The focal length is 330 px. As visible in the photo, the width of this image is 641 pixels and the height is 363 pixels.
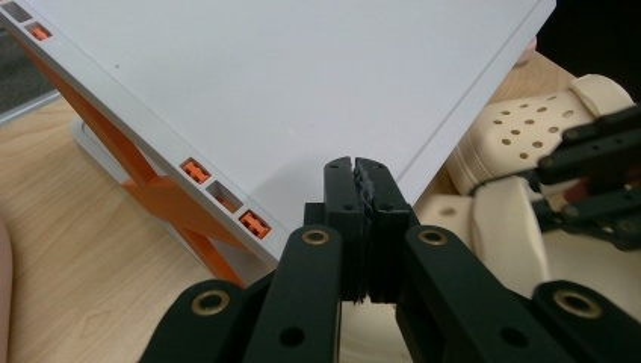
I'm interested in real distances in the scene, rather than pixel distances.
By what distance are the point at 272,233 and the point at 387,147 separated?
0.191ft

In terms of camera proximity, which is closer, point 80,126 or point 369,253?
point 369,253

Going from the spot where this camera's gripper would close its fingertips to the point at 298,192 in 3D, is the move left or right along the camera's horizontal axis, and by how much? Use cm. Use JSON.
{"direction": "left", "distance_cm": 1.8}

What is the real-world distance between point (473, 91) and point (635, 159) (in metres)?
0.106

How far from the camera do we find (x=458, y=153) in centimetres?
30.8

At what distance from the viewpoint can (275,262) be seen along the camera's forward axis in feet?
0.327

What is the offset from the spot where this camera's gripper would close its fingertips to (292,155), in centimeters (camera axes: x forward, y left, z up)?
(0.9, 2.0, 1.2)

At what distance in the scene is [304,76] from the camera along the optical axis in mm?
138

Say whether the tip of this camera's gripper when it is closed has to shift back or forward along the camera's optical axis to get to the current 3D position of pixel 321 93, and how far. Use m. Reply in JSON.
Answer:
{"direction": "forward", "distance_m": 0.025}

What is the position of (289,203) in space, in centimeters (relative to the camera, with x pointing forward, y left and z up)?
(11.1, 1.1, -0.7)

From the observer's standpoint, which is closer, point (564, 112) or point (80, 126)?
point (80, 126)

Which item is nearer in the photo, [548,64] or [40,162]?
[40,162]

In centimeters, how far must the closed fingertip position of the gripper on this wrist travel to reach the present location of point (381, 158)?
2.4

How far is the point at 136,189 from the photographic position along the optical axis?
22.1 centimetres

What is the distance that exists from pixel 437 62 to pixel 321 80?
0.201ft

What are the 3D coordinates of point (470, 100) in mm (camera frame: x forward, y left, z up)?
(147, -68, 37)

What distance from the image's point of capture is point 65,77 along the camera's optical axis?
0.391ft

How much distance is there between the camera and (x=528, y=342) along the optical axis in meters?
0.046

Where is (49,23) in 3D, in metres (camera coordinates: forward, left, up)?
(0.122, 0.102, 0.059)

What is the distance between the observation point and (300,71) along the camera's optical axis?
13.9cm

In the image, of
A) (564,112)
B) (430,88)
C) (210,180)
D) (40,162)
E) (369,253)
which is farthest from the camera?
(564,112)

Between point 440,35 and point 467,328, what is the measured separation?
159mm

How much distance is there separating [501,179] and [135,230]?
0.870 feet

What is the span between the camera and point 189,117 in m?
0.119

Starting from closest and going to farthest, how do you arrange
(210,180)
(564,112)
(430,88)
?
1. (210,180)
2. (430,88)
3. (564,112)

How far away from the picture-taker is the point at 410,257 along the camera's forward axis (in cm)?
6.8
